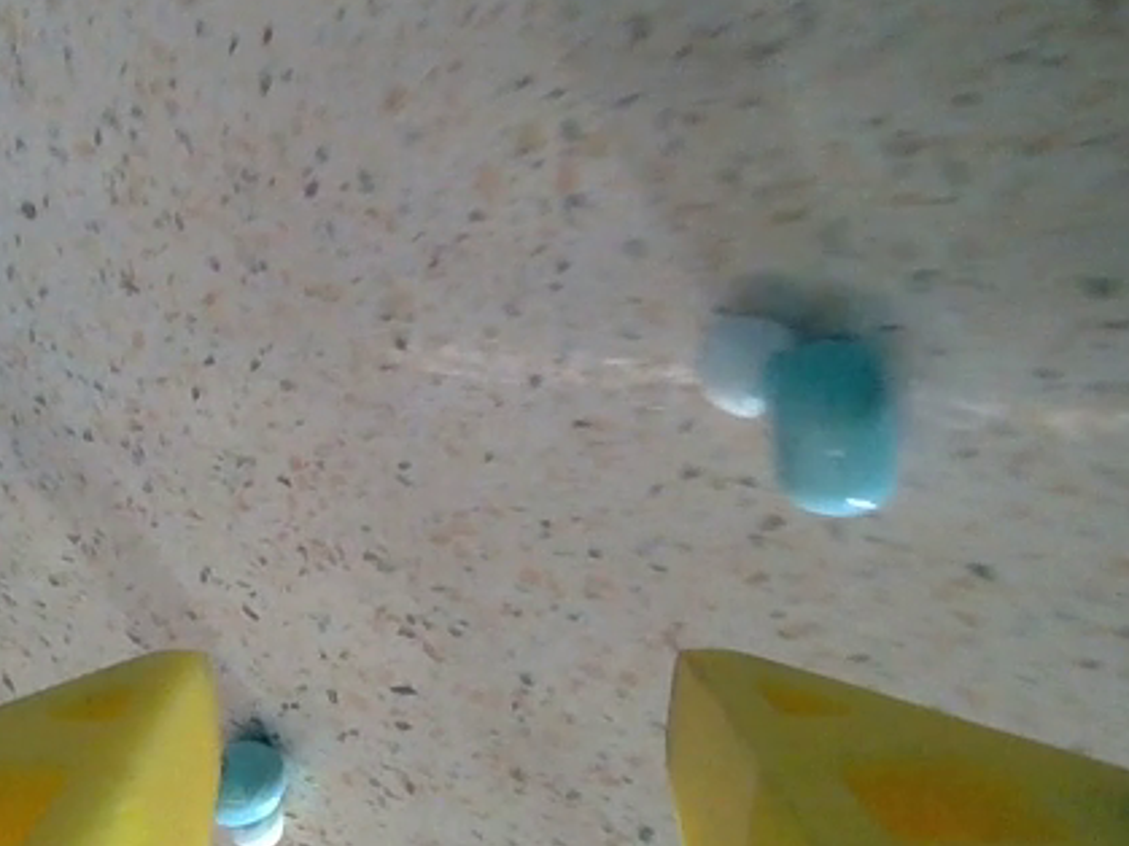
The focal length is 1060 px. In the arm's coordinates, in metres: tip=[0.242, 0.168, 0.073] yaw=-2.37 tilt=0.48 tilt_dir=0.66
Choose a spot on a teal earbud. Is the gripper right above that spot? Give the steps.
Teal earbud: at (828, 424)
Going straight down, the gripper lands at: (652, 401)
Error right in the image ~ 0.023 m
Error up in the image ~ 0.008 m, ignoring height (the point only appears below the landing spot because of the viewpoint)
Image right, in the arm's axes = (cos(yaw), sin(yaw)) = (cos(-2.37), sin(-2.37)) = (-0.717, -0.697)
Image up, in the arm's axes = (-sin(yaw), cos(yaw)) = (0.697, -0.717)
Move = error right * image right + error up * image up = 0.023 * (-0.717, -0.697) + 0.008 * (0.697, -0.717) = (-0.011, -0.022) m
New position = tip + move = (0.242, 0.168) + (-0.011, -0.022) = (0.231, 0.146) m
Length of the move = sqrt((-0.011)**2 + (-0.022)**2) = 0.025 m
Lined up (within 0.02 m)? 0.025 >= 0.02, so no
